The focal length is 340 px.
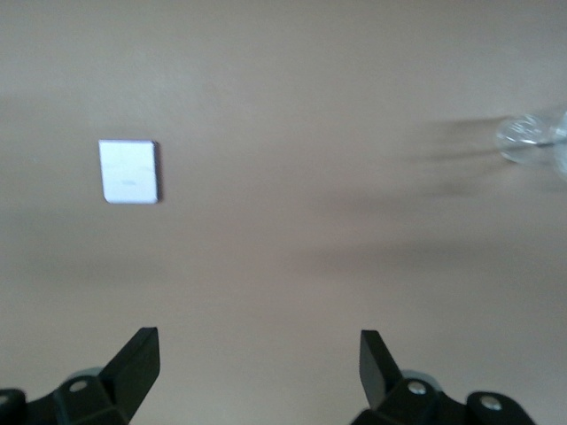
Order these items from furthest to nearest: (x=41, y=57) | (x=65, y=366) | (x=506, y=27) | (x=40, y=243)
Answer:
(x=65, y=366) > (x=40, y=243) > (x=41, y=57) > (x=506, y=27)

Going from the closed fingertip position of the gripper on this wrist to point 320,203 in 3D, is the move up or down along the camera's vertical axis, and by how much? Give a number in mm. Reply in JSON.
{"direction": "up", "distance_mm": 75}

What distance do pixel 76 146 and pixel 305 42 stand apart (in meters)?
0.349

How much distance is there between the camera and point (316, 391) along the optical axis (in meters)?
0.560

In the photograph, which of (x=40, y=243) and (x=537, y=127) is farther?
(x=40, y=243)

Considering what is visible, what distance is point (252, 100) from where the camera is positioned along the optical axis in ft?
1.515

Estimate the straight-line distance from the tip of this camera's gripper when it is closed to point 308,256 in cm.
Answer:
34.7

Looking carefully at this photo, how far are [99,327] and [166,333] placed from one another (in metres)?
0.110

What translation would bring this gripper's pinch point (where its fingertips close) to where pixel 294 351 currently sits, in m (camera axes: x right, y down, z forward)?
(0.025, 0.160, 0.381)

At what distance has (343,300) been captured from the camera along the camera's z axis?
522mm

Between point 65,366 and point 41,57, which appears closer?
point 41,57

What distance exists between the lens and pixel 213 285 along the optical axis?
52.4 cm

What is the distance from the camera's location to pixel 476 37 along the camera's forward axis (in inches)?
17.09

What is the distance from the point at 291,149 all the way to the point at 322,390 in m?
0.391

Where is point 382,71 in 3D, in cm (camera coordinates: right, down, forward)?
(12.7, -18.7, 44.7)

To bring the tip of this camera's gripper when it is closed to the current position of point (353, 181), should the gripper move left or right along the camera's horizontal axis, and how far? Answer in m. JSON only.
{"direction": "right", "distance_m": 0.106}

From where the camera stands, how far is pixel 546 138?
45.8 centimetres

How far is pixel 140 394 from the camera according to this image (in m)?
0.132

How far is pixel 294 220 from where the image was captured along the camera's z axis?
49.6 centimetres

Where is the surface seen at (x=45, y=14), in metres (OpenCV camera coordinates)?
(-0.315, -0.262, 0.447)

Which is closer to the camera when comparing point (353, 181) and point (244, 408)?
point (353, 181)

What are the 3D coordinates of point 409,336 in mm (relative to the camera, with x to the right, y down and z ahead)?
(193, 192, 532)

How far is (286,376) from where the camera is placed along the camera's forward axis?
0.556 m

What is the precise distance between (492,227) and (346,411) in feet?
1.228

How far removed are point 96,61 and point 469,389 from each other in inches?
29.30

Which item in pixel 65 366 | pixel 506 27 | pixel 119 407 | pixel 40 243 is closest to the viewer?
pixel 119 407

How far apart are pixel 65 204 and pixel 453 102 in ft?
1.863
